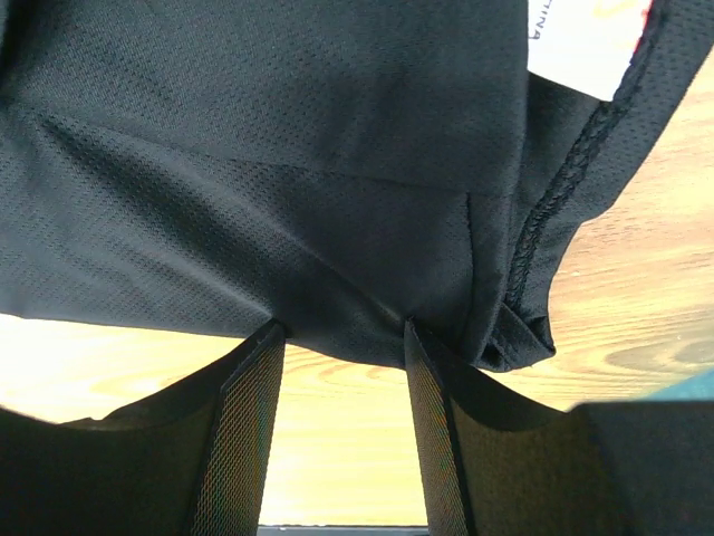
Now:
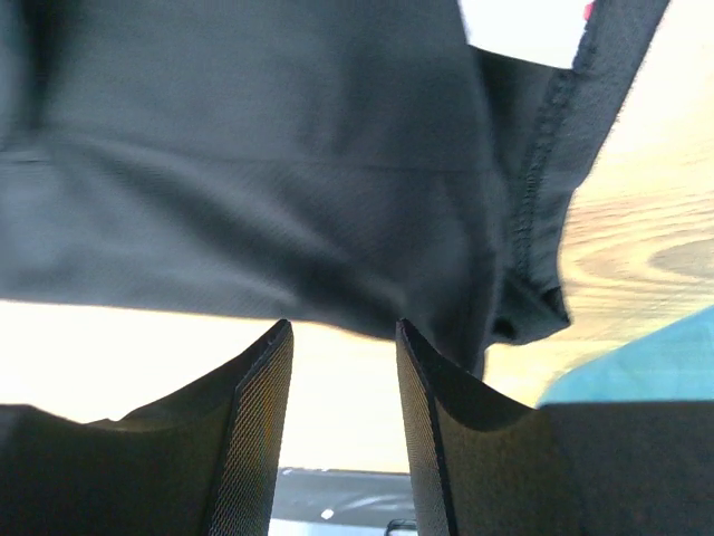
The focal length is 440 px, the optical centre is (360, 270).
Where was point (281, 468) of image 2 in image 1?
[277, 525]
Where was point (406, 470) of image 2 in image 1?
[397, 522]
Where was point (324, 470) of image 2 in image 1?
[320, 526]
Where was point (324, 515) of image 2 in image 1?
out of view
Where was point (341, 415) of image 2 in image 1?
[340, 478]
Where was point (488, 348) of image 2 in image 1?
hidden
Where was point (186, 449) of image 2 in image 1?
on the gripper
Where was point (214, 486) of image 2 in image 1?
on the gripper
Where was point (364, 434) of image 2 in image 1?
[360, 493]
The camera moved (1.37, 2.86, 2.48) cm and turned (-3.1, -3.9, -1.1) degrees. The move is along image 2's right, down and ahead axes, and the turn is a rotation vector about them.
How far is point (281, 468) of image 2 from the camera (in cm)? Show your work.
Match in image 1: (277, 525)
Lens distortion: small
With the camera's turn undone = (277, 525) rotated by (3.1, 3.9, 1.1) degrees = (305, 490)
Disparity in x = 305 - 281 = 24 px
Pixels from centre = 305 - 360 = -55 px
Depth = (focal length · move right - pixels from centre · move ahead) / disparity = (440 · 1.37 - (-55) · 2.48) / 24 = (602.8 - (-136.4)) / 24 = 739.2 / 24 = 30.8 cm
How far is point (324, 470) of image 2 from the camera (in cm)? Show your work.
Match in image 1: (320, 526)
Lens distortion: small
With the camera's turn undone = (320, 526) rotated by (3.1, 3.9, 1.1) degrees = (346, 494)
Disparity in y = 494 - 470 = 24 px
Pixels from centre = 494 - 270 = 224 px
Depth = (focal length · move down - pixels from centre · move ahead) / disparity = (440 · 2.86 - 224 · 2.48) / 24 = (1258.4 - 555.52) / 24 = 702.88 / 24 = 29.3 cm
